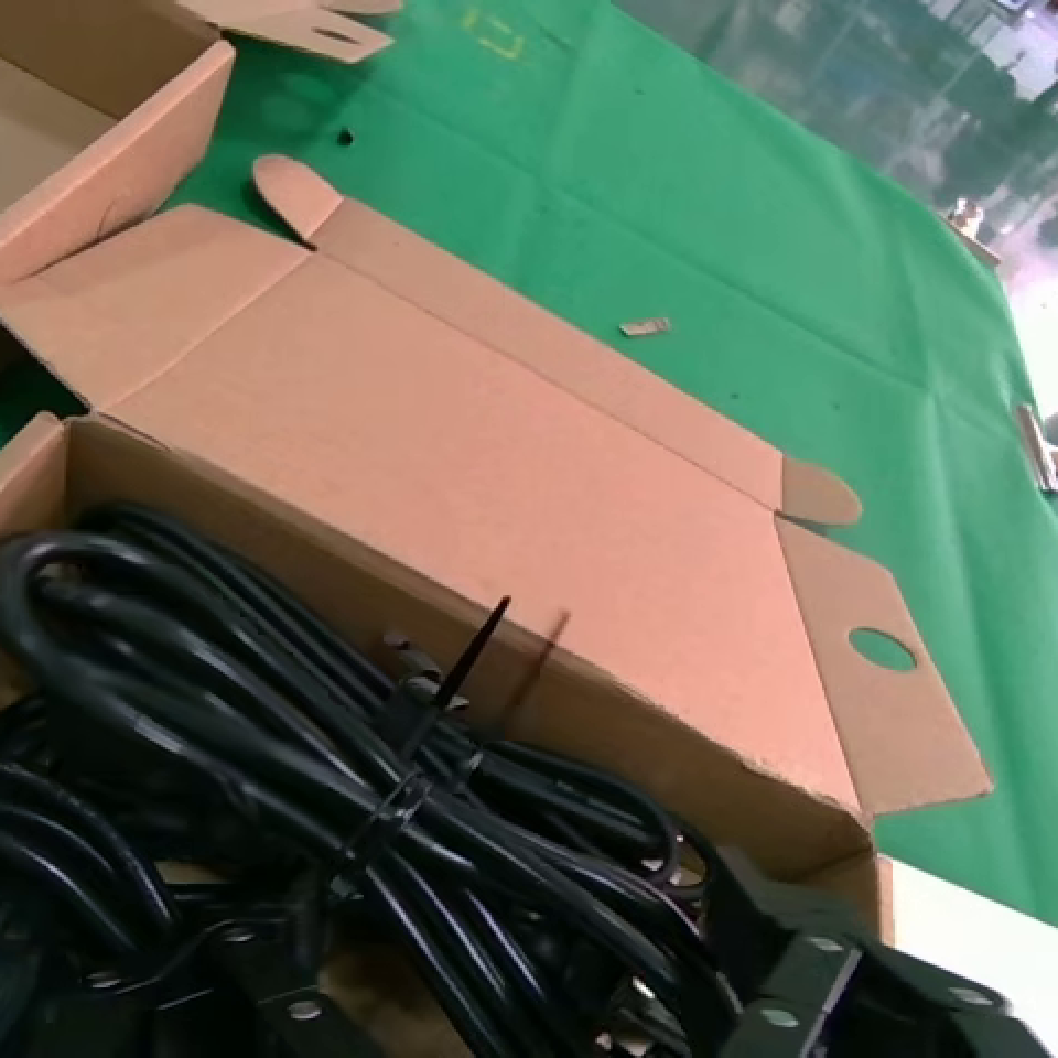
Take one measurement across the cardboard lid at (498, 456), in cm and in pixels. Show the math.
Physical span ≈ 31.9 cm
Opposite edges: (107, 242), (950, 703)
Apparent span = √((950 − 107)² + (703 − 242)²) = 961 px
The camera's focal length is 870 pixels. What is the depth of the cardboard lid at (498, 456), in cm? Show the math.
Depth = focal length × physical span / apparent span = 870 × 31.9 / 961 = 28.9 cm
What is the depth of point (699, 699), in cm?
24.5
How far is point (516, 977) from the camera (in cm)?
14.5
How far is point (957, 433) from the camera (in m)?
0.514
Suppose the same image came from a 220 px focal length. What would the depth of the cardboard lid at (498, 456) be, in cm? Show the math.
Depth = focal length × physical span / apparent span = 220 × 31.9 / 961 = 7.3 cm
